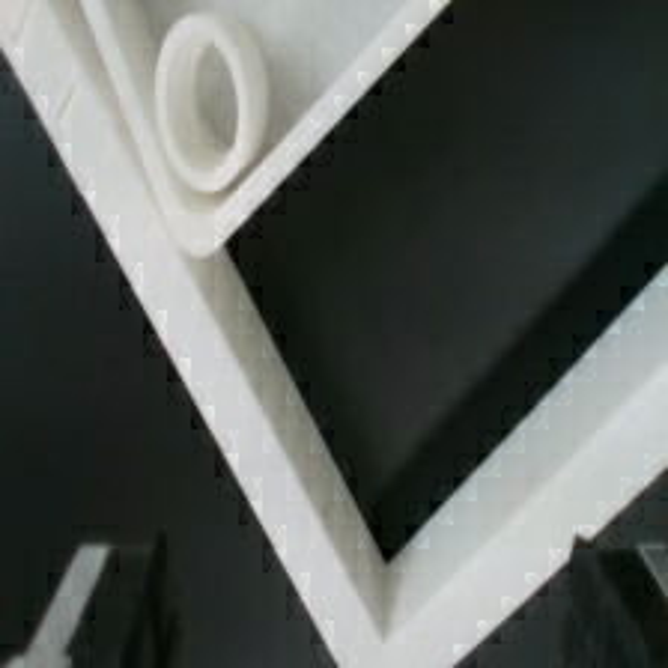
[request] how far away is the spot at pixel <430, 275> from the camera in this shot
[a] 0.188 metres [b] 0.088 metres [c] 0.401 metres
[reply] [a] 0.188 metres
[request] Checking: how far is the spot at pixel <165, 442> from my camera right now?
[a] 0.069 metres [b] 0.221 metres [c] 0.123 metres
[reply] [b] 0.221 metres
[request] Can you see whether the spot at pixel <174, 338> or the spot at pixel <96, 335> is farther from the camera?
[a] the spot at pixel <96, 335> [b] the spot at pixel <174, 338>
[reply] [a] the spot at pixel <96, 335>
[request] Distance, the spot at pixel <174, 338> to the spot at pixel <96, 335>?
[a] 0.061 metres [b] 0.022 metres [c] 0.037 metres
[reply] [a] 0.061 metres
